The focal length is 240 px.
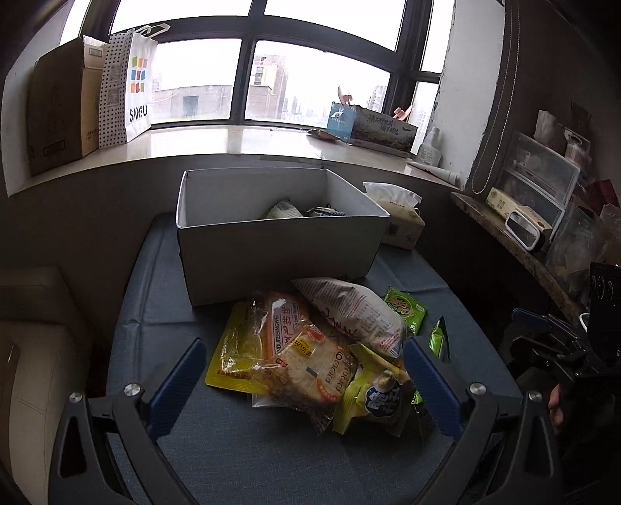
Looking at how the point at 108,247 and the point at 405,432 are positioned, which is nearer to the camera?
the point at 405,432

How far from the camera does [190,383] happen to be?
86 millimetres

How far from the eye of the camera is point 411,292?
0.397 metres

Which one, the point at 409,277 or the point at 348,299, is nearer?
the point at 348,299

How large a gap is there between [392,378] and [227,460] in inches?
6.81

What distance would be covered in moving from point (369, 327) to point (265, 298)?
0.122 meters

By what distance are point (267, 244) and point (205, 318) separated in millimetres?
125

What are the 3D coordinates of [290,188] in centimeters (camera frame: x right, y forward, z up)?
(-3.3, 46.1, 16.2)

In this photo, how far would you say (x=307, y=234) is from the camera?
11.52 inches

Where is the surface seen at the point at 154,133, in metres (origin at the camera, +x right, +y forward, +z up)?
(-0.535, 0.612, 0.476)

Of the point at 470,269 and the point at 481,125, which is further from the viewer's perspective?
the point at 470,269

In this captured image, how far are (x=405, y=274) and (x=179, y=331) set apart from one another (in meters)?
0.398

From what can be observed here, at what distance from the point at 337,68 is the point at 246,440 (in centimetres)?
124.8

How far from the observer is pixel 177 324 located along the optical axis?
0.265 meters

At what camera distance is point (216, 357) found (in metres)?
0.243

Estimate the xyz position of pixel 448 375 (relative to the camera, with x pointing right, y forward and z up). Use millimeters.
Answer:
(56, 76, -42)

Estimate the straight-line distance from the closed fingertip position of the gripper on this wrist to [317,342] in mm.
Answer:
109

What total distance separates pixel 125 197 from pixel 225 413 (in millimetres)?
489

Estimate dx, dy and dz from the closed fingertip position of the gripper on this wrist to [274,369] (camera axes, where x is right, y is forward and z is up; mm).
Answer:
(-29, 69, -55)

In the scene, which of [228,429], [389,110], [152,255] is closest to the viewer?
[228,429]

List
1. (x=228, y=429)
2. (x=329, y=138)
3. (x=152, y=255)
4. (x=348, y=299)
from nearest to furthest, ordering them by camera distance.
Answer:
1. (x=228, y=429)
2. (x=348, y=299)
3. (x=152, y=255)
4. (x=329, y=138)

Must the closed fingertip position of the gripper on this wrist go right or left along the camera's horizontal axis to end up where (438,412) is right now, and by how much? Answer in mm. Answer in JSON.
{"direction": "right", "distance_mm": 51}

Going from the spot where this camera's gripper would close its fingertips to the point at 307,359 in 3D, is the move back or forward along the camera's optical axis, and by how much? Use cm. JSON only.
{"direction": "forward", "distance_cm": 8.3}

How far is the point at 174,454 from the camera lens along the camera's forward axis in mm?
149

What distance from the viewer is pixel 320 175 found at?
0.469 m

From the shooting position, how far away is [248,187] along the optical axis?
1.389ft

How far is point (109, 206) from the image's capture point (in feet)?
1.297
